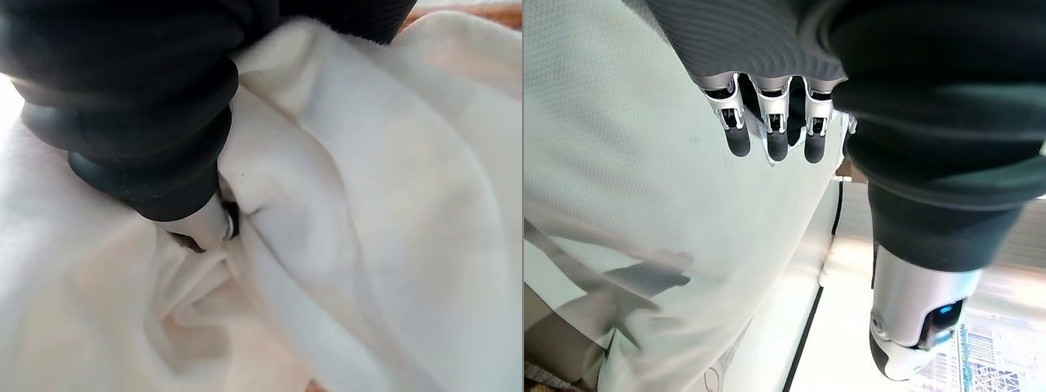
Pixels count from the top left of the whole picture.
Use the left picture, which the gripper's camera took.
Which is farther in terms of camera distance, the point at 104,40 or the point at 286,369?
the point at 286,369

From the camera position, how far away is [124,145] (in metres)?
0.070

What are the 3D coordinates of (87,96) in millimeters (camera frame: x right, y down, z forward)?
(-39, -27, 61)

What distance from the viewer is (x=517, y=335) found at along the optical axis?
0.279 ft

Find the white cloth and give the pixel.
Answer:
(367, 188)

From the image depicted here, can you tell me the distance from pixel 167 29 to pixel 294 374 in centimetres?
13.8

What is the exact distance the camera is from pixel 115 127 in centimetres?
6.8

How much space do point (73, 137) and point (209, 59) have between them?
4.3cm

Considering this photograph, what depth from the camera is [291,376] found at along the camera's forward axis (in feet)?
0.392

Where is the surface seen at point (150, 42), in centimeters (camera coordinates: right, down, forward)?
(-2.1, -3.6, 5.5)

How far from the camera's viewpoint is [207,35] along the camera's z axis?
0.201 ft

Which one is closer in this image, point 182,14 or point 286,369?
point 182,14

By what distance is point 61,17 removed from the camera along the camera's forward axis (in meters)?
0.049

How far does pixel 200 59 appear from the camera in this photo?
6.5cm

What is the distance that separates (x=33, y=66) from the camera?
0.055 metres

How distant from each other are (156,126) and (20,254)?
0.056 m
